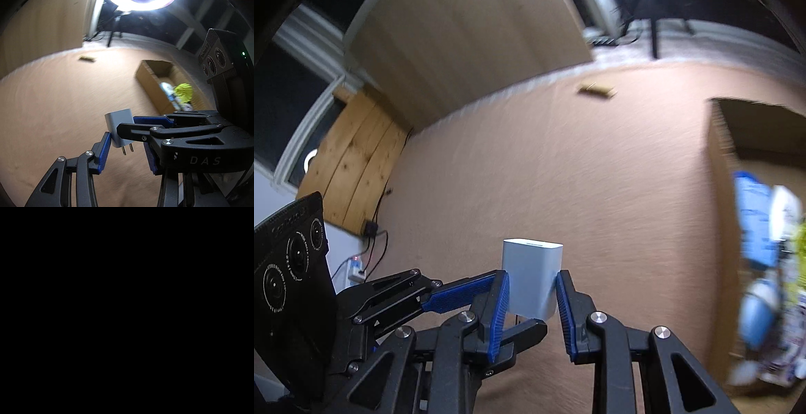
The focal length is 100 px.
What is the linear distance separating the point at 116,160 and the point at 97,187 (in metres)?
0.07

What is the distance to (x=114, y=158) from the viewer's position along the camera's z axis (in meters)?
0.17

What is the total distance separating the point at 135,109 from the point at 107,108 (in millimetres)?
69

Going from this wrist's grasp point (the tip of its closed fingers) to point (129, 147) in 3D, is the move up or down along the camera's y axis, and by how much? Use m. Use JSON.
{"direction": "down", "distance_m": 0.043}

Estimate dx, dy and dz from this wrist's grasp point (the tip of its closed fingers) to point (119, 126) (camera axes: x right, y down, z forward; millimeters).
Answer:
(-8, -15, -25)

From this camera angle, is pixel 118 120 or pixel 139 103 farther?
pixel 139 103

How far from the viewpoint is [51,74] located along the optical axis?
8.14 inches

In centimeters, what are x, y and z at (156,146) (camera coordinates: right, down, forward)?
(2.2, 2.9, 6.8)

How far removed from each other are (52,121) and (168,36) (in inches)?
40.28

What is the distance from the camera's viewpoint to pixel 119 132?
0.11 m

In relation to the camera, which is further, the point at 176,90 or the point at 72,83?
the point at 176,90

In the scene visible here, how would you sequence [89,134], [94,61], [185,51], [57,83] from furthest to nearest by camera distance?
1. [185,51]
2. [94,61]
3. [57,83]
4. [89,134]

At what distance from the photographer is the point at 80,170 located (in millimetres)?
55

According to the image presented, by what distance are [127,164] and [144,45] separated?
1.915 feet

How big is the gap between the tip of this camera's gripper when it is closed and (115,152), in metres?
0.07

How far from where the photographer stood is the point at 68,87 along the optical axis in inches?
8.14

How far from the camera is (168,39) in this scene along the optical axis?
71.5cm

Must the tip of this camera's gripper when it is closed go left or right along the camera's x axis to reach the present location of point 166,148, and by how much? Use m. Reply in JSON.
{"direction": "right", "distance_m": 0.025}

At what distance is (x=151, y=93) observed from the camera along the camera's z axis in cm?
26.4

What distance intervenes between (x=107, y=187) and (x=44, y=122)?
0.18 metres

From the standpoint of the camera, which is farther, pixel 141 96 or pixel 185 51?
pixel 185 51

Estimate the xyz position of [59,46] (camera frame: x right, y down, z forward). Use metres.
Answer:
(-0.261, -0.240, 0.250)

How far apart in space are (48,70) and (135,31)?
596mm

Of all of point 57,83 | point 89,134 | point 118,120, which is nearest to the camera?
point 118,120

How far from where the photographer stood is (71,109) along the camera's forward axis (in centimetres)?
18.5

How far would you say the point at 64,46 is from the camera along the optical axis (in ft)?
0.86

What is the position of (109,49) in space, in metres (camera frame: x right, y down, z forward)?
(-0.073, -0.245, 0.347)
